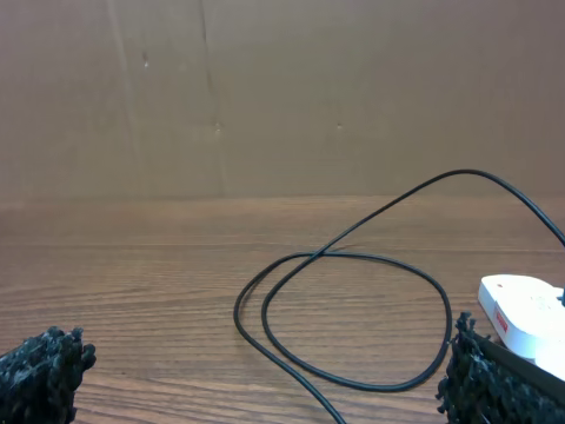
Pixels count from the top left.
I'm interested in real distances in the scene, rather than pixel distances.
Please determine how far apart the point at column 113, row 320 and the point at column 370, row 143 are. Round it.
roughly 0.43 m
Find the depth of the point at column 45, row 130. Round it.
roughly 0.64 m
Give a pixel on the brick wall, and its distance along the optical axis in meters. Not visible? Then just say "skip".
skip
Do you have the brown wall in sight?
yes
